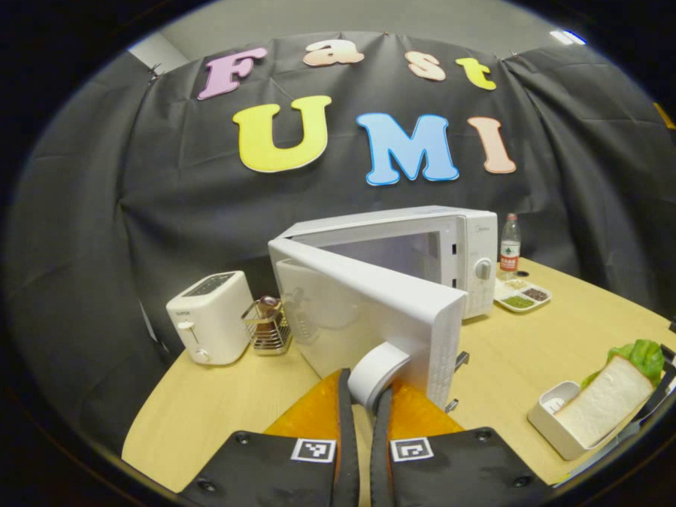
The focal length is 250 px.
200 mm: is the white toaster at pixel <207, 317> farther than that from the camera?
=> Yes
Which has the lower depth value, the point at <273, 402> or the point at <435, 343>?
=> The point at <435, 343> is nearer.
Find the distance between the point at <388, 409> and the camera. Roughly is fine.
=> Maybe 86 mm.
Let me know the depth of the point at <386, 375>. Roughly is fine.
=> I'd estimate 106 mm.
closer to camera: the point at <256, 331> or the point at <374, 188>?
=> Pretty sure it's the point at <256, 331>.
If you measured straight from the point at <386, 375> to the white toaster at pixel <207, 317> with a ruler, what would you get? Roughly is fine.
=> Roughly 423 mm.
how far between the point at <273, 402> and the point at <256, 331>
Roughly is fine.
=> Around 192 mm, point to point.
